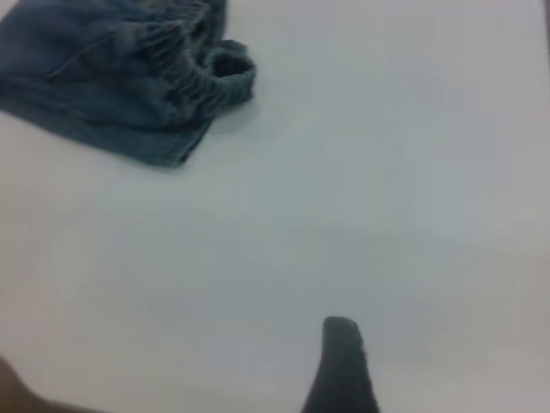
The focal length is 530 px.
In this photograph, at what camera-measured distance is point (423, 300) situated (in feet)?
1.458

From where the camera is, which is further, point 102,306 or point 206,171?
point 206,171

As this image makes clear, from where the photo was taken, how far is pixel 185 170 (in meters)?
0.510

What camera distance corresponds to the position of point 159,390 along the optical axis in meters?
0.393

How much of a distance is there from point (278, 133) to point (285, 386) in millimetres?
255

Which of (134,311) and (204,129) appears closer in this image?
(134,311)

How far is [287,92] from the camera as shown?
1.881 feet

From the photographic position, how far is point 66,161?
51.3 centimetres

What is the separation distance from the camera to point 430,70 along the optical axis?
601mm

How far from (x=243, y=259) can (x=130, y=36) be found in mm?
233

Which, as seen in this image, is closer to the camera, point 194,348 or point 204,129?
point 194,348

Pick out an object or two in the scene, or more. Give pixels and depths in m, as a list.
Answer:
- waistband (202, 72): 0.474 m

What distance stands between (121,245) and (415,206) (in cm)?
27.0

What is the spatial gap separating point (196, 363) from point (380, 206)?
0.219 metres

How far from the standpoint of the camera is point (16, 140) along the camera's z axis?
0.528 metres

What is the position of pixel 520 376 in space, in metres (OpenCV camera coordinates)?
(0.191, 0.132, 0.414)

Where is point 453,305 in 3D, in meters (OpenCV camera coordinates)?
(0.149, 0.083, 0.444)

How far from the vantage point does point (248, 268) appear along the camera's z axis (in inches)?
17.79
